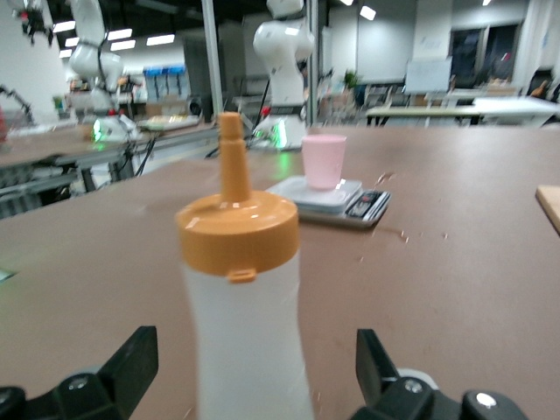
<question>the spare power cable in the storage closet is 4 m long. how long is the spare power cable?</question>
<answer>4 m</answer>
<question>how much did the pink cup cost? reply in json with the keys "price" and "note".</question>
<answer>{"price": null, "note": "can't tell the price from a photo"}</answer>
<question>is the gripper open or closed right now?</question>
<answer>it's open, with a wide gap between the two fingers.</answer>
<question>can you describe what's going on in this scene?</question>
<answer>a squeeze bottle with an orange cap stands on a brown tabletop in front of the gripper, and behind it a pink cup sits on what looks like a small digital scale. there are some wet-looking spots on the table. further back are white robot arms, more tables and a whiteboard in a bright, open workspace.</answer>
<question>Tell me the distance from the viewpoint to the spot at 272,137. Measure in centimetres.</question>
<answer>around 115.3 centimetres</answer>
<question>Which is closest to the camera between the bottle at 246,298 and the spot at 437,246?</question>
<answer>the bottle at 246,298</answer>
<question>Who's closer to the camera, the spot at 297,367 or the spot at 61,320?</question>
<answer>the spot at 297,367</answer>
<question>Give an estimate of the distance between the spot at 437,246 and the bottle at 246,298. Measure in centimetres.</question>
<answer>around 38.7 centimetres</answer>
